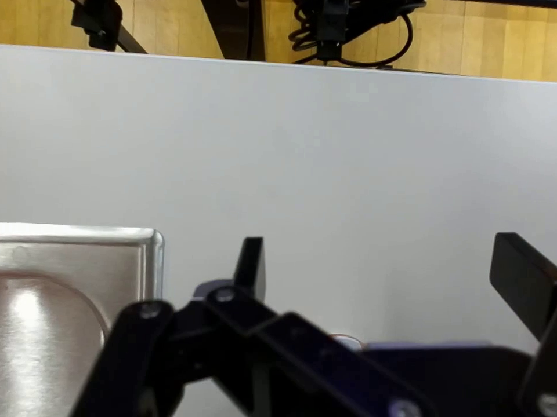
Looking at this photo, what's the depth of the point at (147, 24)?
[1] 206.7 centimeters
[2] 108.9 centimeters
[2]
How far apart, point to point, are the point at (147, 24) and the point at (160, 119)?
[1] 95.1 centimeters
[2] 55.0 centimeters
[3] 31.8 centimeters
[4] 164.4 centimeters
[1]
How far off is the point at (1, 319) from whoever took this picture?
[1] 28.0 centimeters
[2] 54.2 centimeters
[1]
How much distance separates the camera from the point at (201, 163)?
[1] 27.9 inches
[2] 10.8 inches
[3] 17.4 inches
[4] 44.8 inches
[2]
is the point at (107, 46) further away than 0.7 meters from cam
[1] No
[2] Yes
[1]
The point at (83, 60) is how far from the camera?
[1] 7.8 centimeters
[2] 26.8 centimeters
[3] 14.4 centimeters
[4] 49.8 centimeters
[2]
